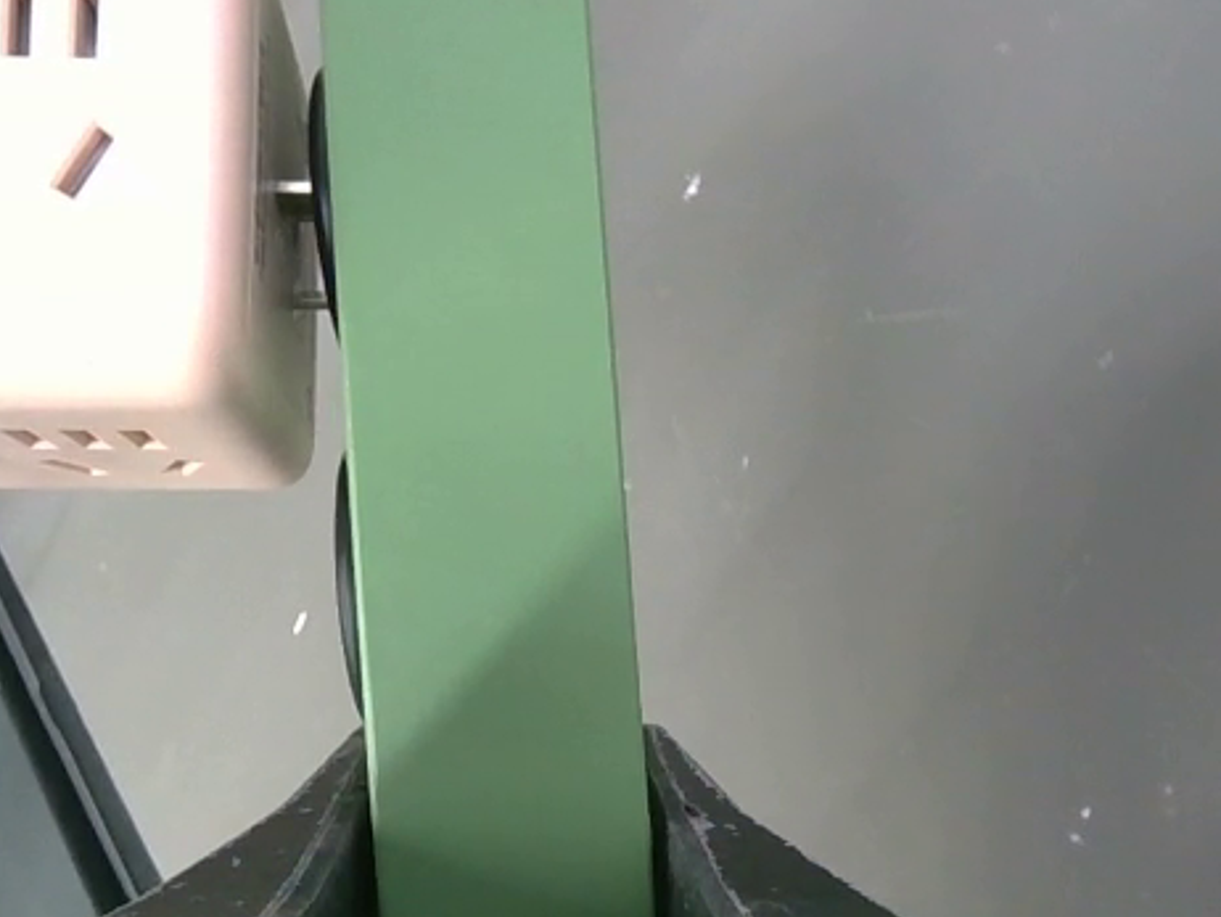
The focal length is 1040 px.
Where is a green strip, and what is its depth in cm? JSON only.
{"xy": [503, 701], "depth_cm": 10.5}
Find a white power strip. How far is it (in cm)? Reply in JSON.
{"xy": [3, 252], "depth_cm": 9.7}
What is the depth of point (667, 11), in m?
0.29
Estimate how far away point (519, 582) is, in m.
0.10
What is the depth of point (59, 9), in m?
0.10
